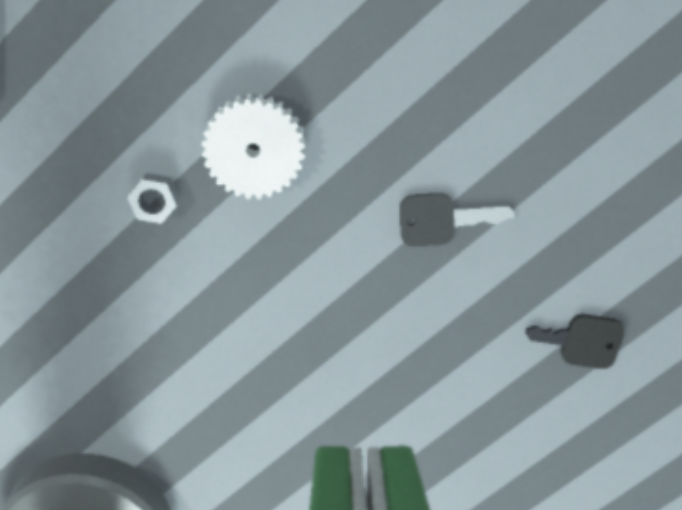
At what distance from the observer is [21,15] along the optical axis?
13.18 inches

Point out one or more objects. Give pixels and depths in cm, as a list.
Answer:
- key (441,219): 37.4 cm
- gear (253,128): 34.5 cm
- nut (147,209): 36.5 cm

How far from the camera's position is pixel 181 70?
34.6 cm

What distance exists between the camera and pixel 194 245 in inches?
14.93

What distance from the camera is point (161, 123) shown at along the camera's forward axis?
0.355 meters

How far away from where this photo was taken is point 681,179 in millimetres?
372

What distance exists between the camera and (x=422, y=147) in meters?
0.363

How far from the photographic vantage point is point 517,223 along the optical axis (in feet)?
1.242

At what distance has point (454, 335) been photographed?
402 millimetres

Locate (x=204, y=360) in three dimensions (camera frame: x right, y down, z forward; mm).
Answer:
(-69, 53, 404)

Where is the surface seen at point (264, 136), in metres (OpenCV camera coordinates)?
(-0.033, -0.052, 0.346)
